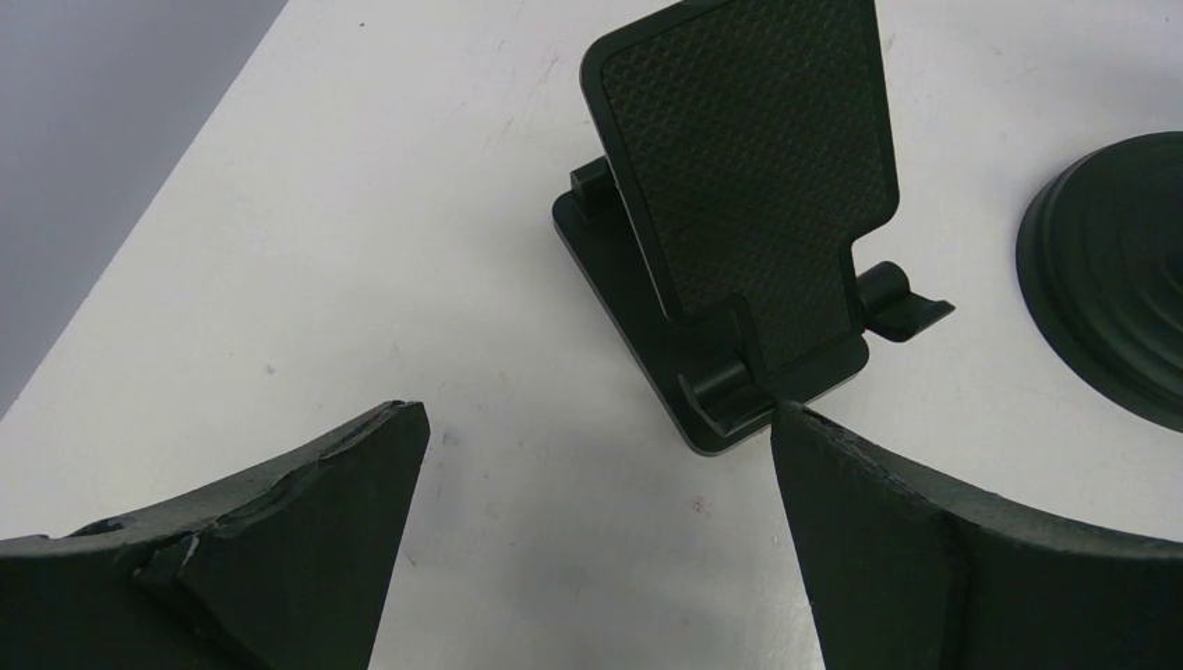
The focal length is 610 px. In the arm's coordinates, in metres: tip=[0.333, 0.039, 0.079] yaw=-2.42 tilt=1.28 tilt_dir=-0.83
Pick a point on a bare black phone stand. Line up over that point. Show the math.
Bare black phone stand: pixel (754, 168)
Going straight down, the gripper lands at: (610, 471)
Offset right in the picture ≈ 0.040 m
Offset up in the picture ≈ 0.054 m
Picture right, in the arm's axes = (cos(yaw), sin(yaw)) = (cos(-2.42), sin(-2.42)) = (-0.751, -0.661)
Picture up, in the arm's axes = (-sin(yaw), cos(yaw)) = (0.661, -0.751)
Move = offset right · picture right + offset up · picture up = 0.040 · (-0.751, -0.661) + 0.054 · (0.661, -0.751) = (0.006, -0.067) m
Target = tip + move = (0.333, 0.039) + (0.006, -0.067) = (0.339, -0.028) m
Distance to move = √(0.006² + (-0.067)²) = 0.067 m
Lined up already (within 0.02 m)? 0.067 ≥ 0.02, so no
